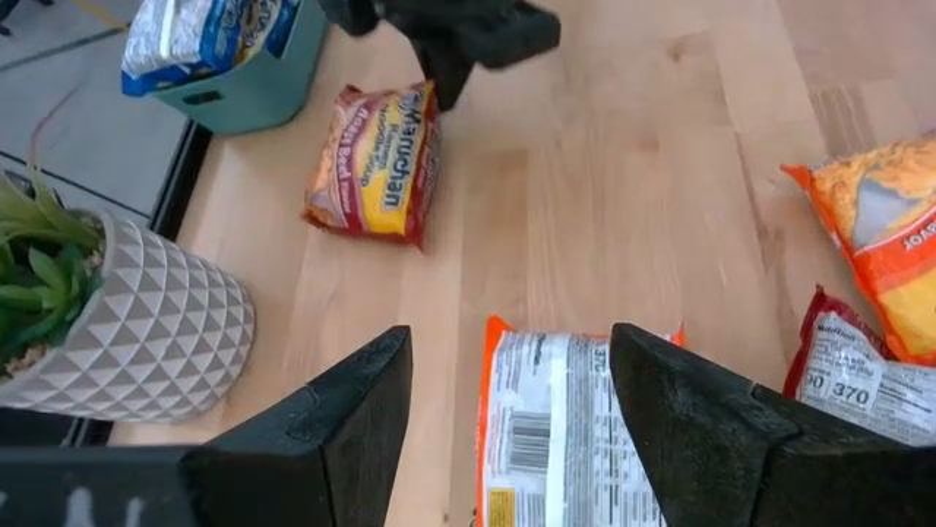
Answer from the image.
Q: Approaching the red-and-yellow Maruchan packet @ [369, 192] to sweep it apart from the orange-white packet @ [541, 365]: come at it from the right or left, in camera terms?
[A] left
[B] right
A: B
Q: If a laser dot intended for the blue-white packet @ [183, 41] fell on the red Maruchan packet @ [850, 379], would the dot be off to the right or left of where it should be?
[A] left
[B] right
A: B
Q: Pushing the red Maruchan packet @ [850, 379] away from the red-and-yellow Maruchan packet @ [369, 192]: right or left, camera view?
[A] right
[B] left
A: A
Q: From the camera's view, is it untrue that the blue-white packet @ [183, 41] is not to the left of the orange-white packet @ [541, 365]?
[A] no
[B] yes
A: B
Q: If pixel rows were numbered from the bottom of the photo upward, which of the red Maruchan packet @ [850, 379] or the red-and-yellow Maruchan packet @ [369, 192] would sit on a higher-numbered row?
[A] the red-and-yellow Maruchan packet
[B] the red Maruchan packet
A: A
